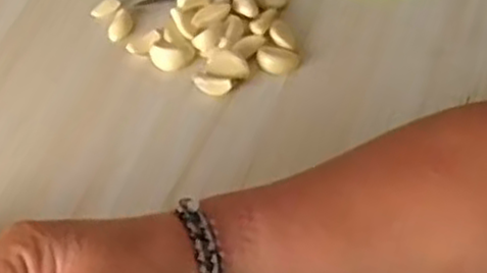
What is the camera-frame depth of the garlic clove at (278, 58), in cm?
53.4
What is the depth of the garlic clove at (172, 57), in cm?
53.8
